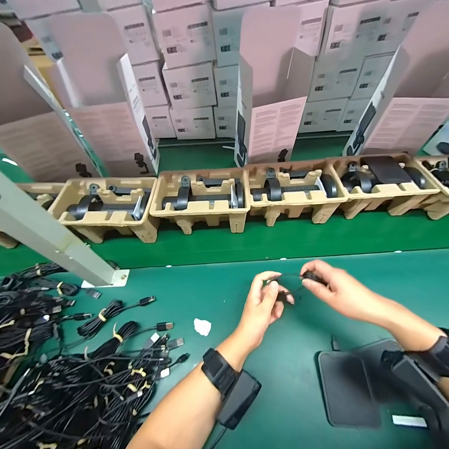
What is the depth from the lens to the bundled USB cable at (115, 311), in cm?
41.0
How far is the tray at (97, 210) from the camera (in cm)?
49.8
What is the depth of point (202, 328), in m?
0.392
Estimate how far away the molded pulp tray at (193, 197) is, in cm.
51.3
